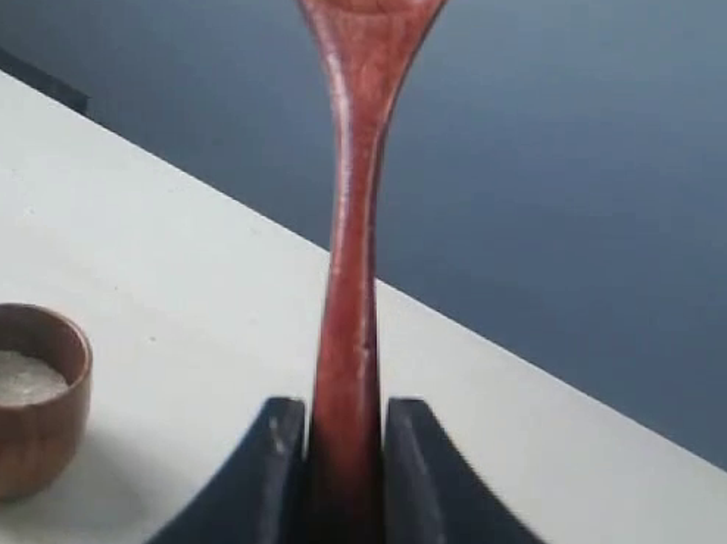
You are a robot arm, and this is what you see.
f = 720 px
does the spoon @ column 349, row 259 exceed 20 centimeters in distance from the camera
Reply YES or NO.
NO
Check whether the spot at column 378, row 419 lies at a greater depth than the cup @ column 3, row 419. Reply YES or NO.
NO
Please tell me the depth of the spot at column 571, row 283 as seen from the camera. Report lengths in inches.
That's 33.3 inches.
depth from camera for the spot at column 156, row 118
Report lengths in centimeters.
96.2 centimeters, roughly.
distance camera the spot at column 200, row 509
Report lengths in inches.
Its depth is about 3.2 inches.
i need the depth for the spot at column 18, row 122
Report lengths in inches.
It's about 24.5 inches away.
